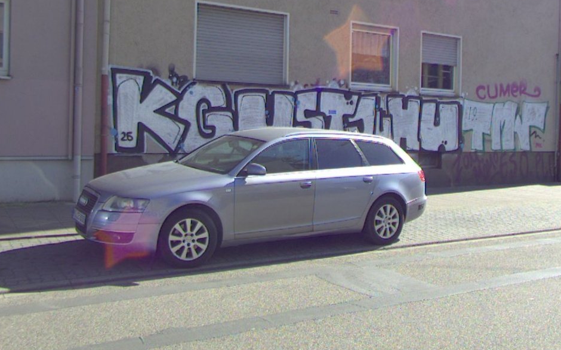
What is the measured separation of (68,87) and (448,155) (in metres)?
9.32

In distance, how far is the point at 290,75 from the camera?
1216 cm

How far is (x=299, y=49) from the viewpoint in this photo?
1220cm

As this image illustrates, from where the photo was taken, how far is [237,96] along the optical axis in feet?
37.8

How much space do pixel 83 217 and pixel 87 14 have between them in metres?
4.88

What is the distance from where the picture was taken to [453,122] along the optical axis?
1479 centimetres

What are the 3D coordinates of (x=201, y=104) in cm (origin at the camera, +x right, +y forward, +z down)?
(-152, 1121, -130)

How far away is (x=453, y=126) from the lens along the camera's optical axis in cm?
1482

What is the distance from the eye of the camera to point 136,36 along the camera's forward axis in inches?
410

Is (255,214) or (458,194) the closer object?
(255,214)

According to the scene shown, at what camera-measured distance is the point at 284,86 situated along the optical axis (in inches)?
476

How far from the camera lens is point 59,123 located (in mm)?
9792

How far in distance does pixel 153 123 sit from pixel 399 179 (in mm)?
4871

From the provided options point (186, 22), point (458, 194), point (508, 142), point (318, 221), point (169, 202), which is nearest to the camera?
point (169, 202)

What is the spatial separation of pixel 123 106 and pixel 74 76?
103cm

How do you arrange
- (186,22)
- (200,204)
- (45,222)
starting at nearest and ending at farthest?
(200,204), (45,222), (186,22)

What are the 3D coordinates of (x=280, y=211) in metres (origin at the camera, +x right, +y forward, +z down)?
(-0.01, 7.02, 0.41)

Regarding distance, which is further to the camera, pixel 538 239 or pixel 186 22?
pixel 186 22

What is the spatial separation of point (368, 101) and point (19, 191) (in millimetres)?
7490

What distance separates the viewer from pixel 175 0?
10693 millimetres

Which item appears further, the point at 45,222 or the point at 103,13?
the point at 103,13

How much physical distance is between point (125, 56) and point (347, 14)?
5077 mm

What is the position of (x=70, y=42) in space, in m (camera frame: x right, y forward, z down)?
(-3.55, 9.72, -2.16)
